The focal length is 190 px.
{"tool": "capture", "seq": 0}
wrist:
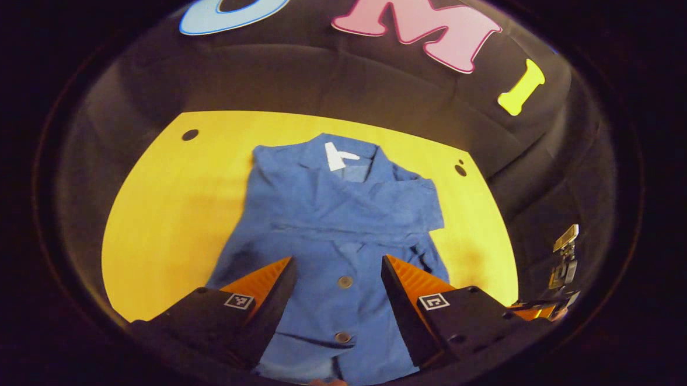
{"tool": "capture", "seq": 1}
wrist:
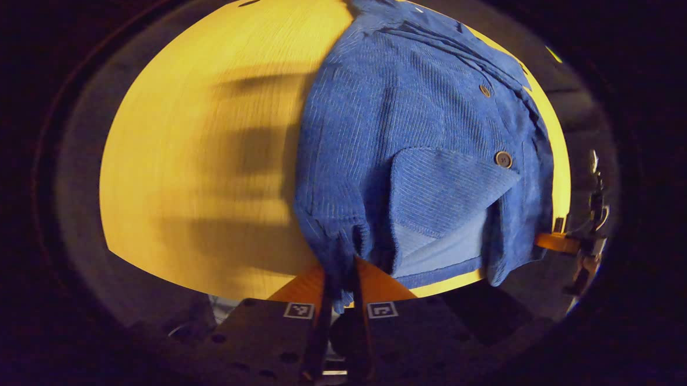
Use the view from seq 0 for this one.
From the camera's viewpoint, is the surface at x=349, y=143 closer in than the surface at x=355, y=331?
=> No
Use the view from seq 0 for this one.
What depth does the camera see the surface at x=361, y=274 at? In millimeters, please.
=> About 301 millimetres
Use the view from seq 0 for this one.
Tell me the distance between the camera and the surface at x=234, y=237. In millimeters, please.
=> About 274 millimetres
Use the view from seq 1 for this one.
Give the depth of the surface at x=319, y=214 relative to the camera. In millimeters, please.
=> About 137 millimetres
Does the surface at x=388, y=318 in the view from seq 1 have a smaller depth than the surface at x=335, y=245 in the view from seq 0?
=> Yes
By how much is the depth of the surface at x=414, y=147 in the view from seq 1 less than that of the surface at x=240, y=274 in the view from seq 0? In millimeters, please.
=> 86 millimetres
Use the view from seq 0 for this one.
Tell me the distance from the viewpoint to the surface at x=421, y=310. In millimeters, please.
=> About 68 millimetres
